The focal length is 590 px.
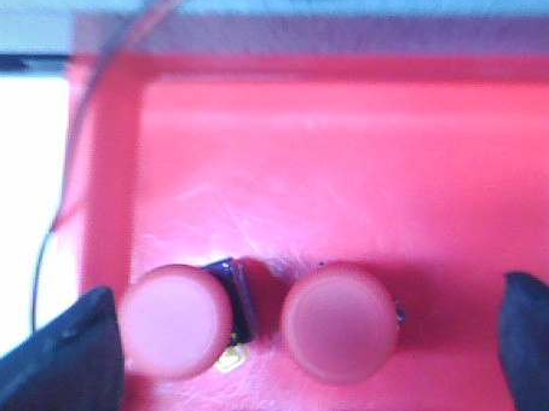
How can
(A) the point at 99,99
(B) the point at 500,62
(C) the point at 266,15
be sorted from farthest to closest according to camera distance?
(A) the point at 99,99 → (B) the point at 500,62 → (C) the point at 266,15

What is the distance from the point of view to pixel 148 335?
0.659ft

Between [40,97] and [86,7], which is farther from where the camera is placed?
[40,97]

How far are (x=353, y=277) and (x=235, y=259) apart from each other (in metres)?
0.086

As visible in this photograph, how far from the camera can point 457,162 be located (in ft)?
0.873

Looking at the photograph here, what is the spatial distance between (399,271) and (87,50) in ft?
0.527

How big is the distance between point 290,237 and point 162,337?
8.9 centimetres

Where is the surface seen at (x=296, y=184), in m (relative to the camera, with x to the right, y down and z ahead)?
(0.010, -0.010, 0.275)

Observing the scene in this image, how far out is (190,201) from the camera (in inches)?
11.02

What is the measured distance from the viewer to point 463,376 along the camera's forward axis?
0.259 m

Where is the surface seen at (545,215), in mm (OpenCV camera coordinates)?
(120, 5, 260)

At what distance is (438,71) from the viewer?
26.0 cm

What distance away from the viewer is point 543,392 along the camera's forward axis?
9.7cm

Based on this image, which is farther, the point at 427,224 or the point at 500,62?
the point at 427,224

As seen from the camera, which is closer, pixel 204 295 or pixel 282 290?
pixel 204 295

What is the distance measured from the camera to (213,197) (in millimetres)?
279

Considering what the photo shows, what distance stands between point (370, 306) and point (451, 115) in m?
0.116

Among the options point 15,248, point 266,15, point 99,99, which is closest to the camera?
point 266,15

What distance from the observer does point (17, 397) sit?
0.081m

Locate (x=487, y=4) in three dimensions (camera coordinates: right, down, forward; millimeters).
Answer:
(67, -63, 180)

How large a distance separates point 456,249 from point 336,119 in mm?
80

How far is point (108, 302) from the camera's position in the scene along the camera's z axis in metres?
0.108

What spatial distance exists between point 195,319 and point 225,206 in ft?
0.285
